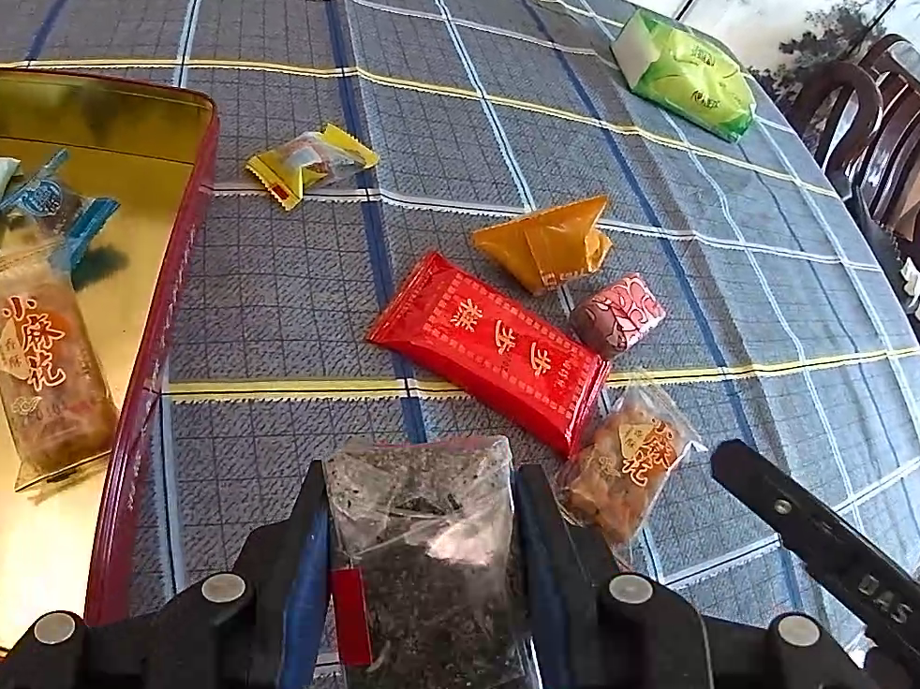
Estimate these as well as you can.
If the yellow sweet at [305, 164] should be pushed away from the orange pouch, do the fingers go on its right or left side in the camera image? right
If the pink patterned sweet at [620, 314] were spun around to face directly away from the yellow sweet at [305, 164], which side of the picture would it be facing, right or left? right
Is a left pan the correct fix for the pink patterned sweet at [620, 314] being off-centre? no
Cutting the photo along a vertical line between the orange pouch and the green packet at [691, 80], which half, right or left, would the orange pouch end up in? left
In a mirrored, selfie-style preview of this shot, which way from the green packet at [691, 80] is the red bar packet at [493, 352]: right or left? right
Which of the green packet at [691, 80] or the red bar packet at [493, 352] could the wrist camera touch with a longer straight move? the green packet
